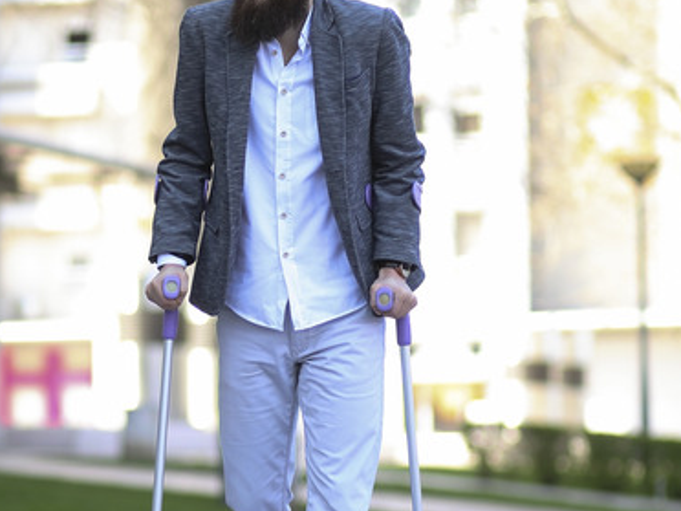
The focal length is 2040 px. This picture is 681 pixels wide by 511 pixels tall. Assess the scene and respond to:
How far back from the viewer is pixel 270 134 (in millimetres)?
5400

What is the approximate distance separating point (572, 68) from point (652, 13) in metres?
25.0

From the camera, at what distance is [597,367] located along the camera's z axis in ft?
201

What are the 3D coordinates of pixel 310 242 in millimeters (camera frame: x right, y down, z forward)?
(-79, -33, 5324)

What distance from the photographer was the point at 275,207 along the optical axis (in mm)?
5342

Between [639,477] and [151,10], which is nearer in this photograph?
[151,10]

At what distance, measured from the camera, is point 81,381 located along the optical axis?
63.8m

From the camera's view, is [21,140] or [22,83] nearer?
[21,140]

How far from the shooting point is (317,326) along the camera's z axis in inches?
208

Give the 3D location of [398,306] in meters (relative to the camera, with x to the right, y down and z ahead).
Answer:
(0.15, 0.13, 5.23)

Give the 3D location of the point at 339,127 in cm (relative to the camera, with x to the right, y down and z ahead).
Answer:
(0, -33, 533)

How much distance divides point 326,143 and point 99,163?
909 inches

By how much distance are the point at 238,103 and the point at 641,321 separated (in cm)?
2129

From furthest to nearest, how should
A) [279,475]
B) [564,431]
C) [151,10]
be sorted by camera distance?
[564,431]
[151,10]
[279,475]

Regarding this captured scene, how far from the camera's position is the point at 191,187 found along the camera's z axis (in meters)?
5.47

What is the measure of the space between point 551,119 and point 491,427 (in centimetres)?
561

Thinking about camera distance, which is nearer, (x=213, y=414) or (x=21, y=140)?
(x=21, y=140)

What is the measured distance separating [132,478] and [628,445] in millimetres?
10039

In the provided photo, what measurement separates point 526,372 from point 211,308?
49490mm

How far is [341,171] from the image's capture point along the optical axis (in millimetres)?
5291

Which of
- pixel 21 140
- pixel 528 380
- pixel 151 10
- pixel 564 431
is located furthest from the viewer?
pixel 528 380

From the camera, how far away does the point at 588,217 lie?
1736 inches

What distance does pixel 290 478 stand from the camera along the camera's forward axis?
538 centimetres
